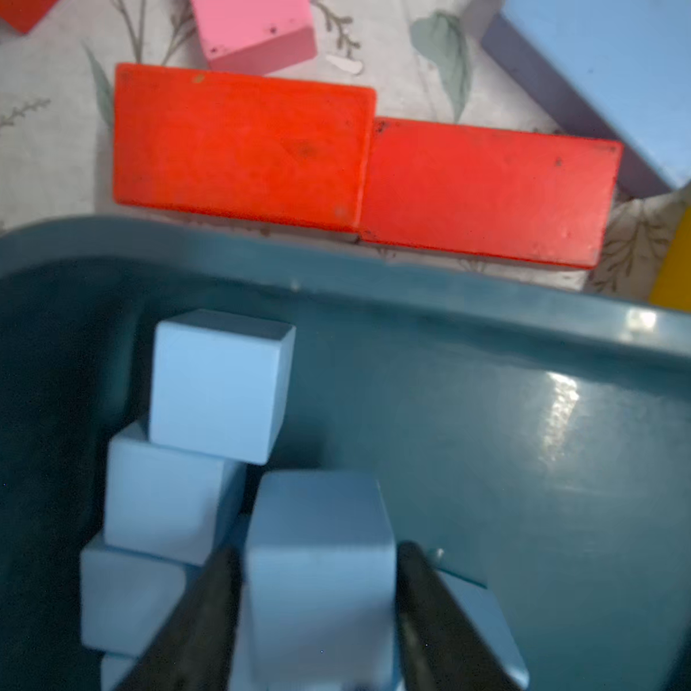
> Which way should the small blue block located at <132, 586> slide to get farther from the centre of the photo, right or left?
left
> From the camera's view, is it false that the small blue block located at <132, 586> is to the left of the gripper?
no
